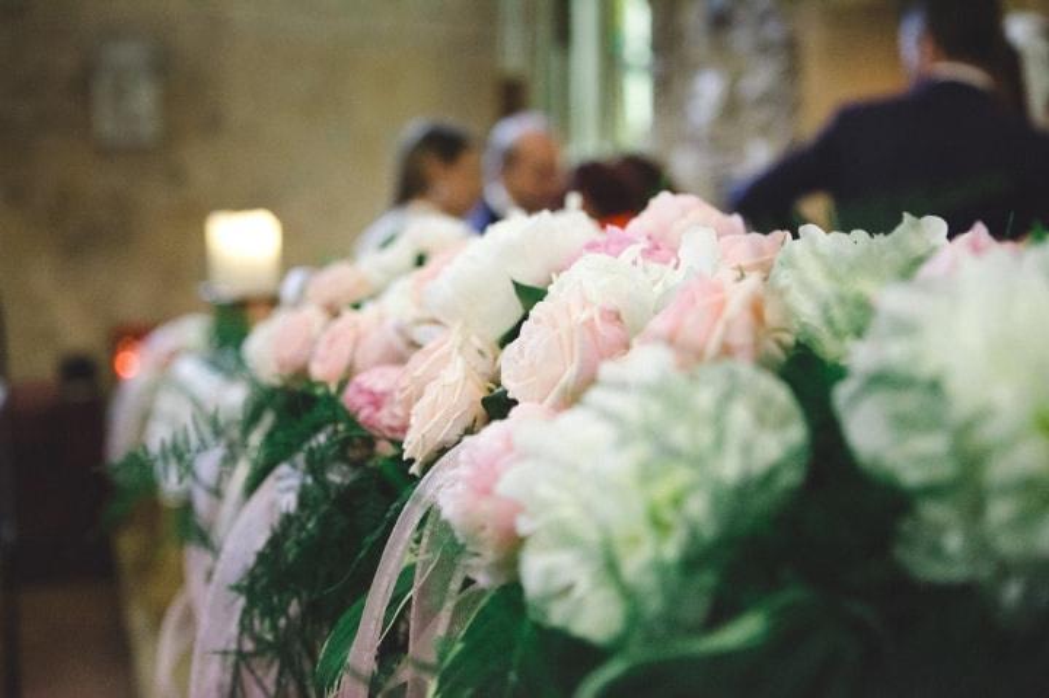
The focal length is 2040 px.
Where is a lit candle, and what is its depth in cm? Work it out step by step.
Location: (244, 254)
Opposite edges: (241, 212), (245, 297)
Apparent size = √((245 − 241)² + (297 − 212)²) = 85 px
Real size ≈ 6.5 cm
Distance from the camera = focal length × real size / apparent size = 2040 × 6.5 / 85 = 156.0 cm
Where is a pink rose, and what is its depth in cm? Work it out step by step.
Location: (482, 499)
Opposite edges: (478, 580), (497, 421)
Apparent size = √((497 − 478)² + (580 − 421)²) = 160 px
Real size ≈ 5.7 cm
Distance from the camera = focal length × real size / apparent size = 2040 × 5.7 / 160 = 72.7 cm
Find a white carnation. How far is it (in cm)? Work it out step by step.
Location: (647, 490)
Opposite edges: (531, 604), (767, 373)
Apparent size = √((767 − 531)² + (604 − 373)²) = 330 px
Real size ≈ 11.0 cm
Distance from the camera = focal length × real size / apparent size = 2040 × 11.0 / 330 = 68.0 cm
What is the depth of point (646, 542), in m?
0.677
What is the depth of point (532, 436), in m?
0.701
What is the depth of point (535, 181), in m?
2.020
